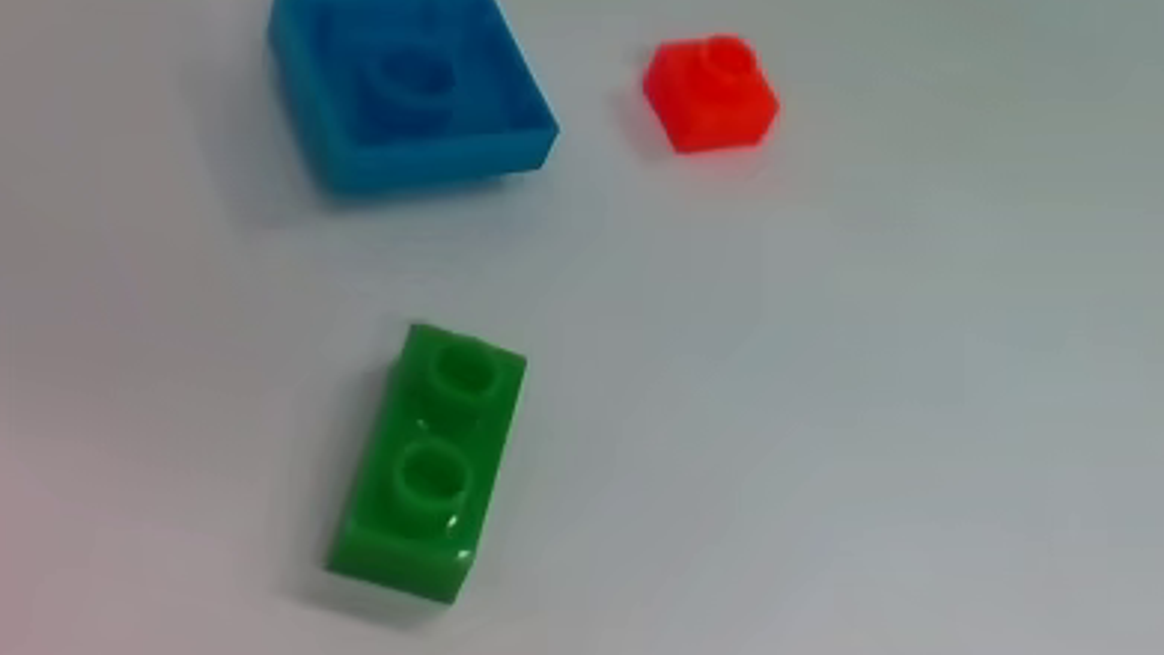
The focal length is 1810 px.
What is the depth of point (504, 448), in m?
0.234
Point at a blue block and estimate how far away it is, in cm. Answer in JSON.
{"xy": [406, 84], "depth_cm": 25.7}
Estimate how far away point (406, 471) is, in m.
0.214
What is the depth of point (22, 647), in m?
0.194
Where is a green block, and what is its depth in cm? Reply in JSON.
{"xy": [427, 474], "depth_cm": 21.6}
